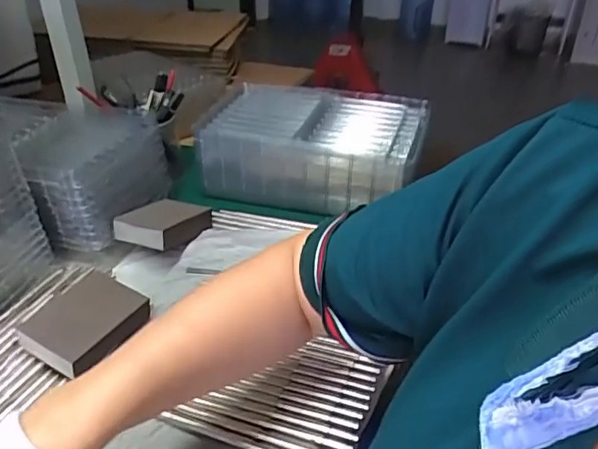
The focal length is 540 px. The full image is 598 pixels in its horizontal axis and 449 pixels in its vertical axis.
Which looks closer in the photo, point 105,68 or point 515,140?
point 515,140

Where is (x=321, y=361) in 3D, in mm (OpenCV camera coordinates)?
(20, 122, 482)

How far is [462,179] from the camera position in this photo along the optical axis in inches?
10.75

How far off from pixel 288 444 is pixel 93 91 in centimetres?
54.1

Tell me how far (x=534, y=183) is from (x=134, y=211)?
1.573 ft

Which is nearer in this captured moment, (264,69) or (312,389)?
(312,389)

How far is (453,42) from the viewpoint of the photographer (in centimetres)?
271.0

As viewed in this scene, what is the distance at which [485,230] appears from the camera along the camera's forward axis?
0.830 ft

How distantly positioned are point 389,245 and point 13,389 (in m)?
0.360

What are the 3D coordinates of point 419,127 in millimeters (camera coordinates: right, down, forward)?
(149, -120, 672)

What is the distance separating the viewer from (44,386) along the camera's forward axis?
0.476 m

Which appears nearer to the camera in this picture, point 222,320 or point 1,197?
point 222,320

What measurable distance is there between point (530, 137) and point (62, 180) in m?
0.481

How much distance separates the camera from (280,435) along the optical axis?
425 millimetres

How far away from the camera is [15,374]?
1.579ft

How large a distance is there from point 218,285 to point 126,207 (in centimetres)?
29.8

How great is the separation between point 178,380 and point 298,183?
15.22 inches

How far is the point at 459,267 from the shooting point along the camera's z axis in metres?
0.265

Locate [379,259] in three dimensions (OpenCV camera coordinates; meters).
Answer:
(0.048, 0.020, 0.320)

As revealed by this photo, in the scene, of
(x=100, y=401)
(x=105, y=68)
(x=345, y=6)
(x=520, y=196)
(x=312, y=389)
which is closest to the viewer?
(x=520, y=196)

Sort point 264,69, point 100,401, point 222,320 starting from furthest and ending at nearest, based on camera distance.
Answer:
point 264,69, point 222,320, point 100,401

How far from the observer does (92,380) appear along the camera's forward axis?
0.301 metres

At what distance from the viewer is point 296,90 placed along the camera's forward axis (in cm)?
77.6
